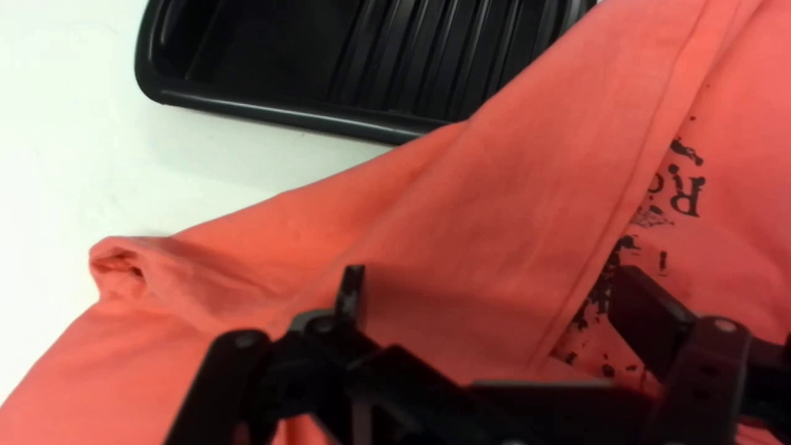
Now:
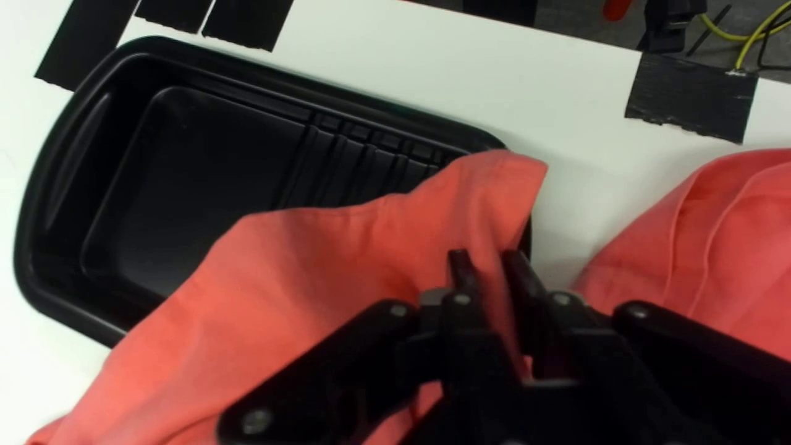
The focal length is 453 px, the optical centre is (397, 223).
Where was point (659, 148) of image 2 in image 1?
out of view
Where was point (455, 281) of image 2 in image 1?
on the gripper
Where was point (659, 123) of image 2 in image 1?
out of view
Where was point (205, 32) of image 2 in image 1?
out of view
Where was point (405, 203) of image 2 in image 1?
out of view
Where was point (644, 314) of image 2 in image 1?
on the gripper
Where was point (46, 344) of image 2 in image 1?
[160, 162]
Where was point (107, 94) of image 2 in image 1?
out of view
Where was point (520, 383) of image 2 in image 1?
on the gripper
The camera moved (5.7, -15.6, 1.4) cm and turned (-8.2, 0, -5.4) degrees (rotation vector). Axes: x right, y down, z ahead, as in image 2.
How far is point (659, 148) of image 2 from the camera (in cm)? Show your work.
Same point in image 1: out of view, so can't triangulate
Depth by eye ~ 20.7 cm
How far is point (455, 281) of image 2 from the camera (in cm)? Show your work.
Same point in image 1: it moves with the camera, so can't triangulate
Depth by eye ~ 14.4 cm
